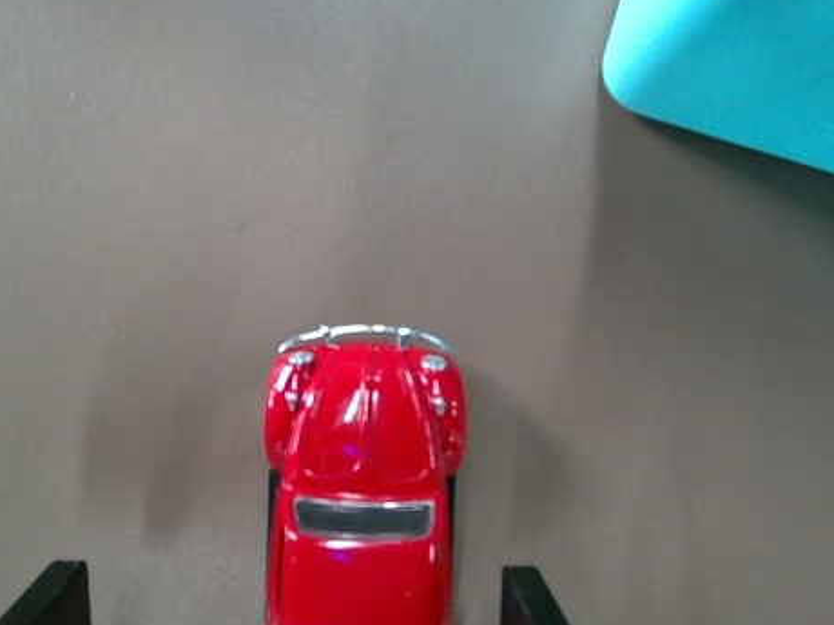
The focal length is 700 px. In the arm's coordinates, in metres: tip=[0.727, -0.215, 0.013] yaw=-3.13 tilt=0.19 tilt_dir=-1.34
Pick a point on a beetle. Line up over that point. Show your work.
Beetle: at (361, 553)
Spot straight below the gripper: (300, 582)
Gap right in the image: about 0.015 m
Gap up in the image: about 0.011 m
Image right, in the arm's axes = (cos(yaw), sin(yaw)) = (cos(-3.13), sin(-3.13)) = (-1.000, -0.012)
Image up, in the arm's axes = (-sin(yaw), cos(yaw)) = (0.012, -1.000)
Move = gap right * image right + gap up * image up = 0.015 * (-1.000, -0.012) + 0.011 * (0.012, -1.000) = (-0.015, -0.011) m
New position = tip + move = (0.727, -0.215) + (-0.015, -0.011) = (0.712, -0.226) m
Length of the move = sqrt((-0.015)^2 + (-0.011)^2) = 0.019 m
Lined up to begin with (within 0.02 m)? 0.019 < 0.02, so yes
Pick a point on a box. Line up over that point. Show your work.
Box: at (785, 26)
Spot straight below the gripper: (300, 582)
Gap right in the image: about 0.090 m
Gap up in the image: about 0.107 m
Image right, in the arm's axes = (cos(yaw), sin(yaw)) = (cos(-3.13), sin(-3.13)) = (-1.000, -0.012)
Image up, in the arm's axes = (-sin(yaw), cos(yaw)) = (0.012, -1.000)
Move = gap right * image right + gap up * image up = 0.090 * (-1.000, -0.012) + 0.107 * (0.012, -1.000) = (-0.089, -0.108) m
New position = tip + move = (0.727, -0.215) + (-0.089, -0.108) = (0.638, -0.323) m
Length of the move = sqrt((-0.089)^2 + (-0.108)^2) = 0.140 m
Lined up to begin with (within 0.02 m)? 0.140 >= 0.02, so no
